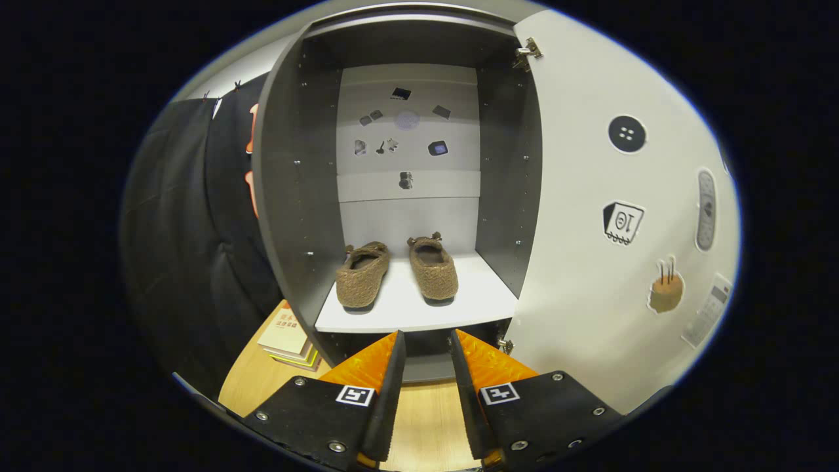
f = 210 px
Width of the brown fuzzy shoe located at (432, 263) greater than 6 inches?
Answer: no
